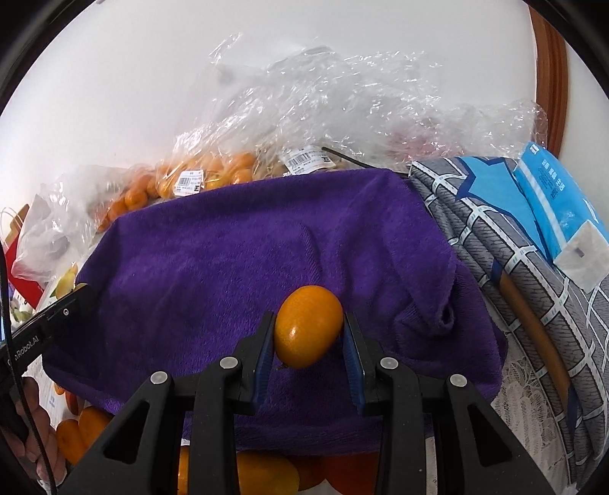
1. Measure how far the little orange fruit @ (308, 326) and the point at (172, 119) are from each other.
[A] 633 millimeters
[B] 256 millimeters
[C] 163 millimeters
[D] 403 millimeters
D
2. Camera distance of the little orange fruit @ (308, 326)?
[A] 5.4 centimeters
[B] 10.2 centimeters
B
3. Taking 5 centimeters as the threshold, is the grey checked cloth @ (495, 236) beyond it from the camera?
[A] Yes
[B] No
A
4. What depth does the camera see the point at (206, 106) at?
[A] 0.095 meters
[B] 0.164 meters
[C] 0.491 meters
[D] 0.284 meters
D
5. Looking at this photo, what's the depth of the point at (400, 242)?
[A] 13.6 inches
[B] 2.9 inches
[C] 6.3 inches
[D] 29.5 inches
C
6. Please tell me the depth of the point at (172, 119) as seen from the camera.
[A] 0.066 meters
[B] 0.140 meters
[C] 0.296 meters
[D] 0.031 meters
C
